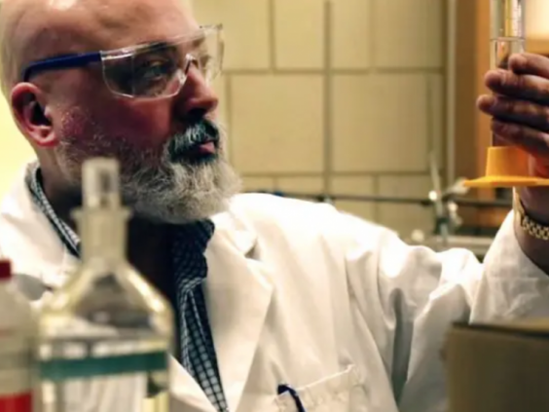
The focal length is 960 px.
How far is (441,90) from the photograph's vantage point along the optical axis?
90.3 inches

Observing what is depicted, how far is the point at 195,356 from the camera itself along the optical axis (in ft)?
4.32

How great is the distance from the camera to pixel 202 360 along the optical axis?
51.8 inches

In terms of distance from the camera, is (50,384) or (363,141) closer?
(50,384)

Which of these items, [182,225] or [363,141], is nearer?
[182,225]

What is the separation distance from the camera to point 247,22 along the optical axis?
2.24 m

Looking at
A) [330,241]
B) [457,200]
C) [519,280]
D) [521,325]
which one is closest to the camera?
[521,325]

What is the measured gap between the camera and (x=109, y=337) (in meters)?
0.59

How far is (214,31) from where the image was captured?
1417 millimetres

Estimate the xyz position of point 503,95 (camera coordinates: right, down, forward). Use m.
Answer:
(0.25, -0.12, 1.06)

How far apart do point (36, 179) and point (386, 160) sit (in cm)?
106

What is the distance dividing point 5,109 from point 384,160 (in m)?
0.89

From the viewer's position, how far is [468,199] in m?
2.02

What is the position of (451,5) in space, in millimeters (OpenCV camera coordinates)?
(409, -464, 2212)

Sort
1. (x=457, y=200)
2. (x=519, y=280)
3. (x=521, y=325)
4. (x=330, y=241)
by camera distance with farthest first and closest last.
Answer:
(x=457, y=200), (x=330, y=241), (x=519, y=280), (x=521, y=325)

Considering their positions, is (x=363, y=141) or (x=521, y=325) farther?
(x=363, y=141)

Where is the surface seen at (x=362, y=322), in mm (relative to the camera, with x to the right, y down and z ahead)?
(131, 174, 1423)

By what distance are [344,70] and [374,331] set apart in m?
0.98

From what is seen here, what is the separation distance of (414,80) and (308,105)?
265 mm

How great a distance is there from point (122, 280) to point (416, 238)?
158cm

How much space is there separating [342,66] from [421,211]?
1.29ft

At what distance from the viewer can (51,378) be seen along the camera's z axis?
584 mm

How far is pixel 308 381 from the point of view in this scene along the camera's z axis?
1.33 metres
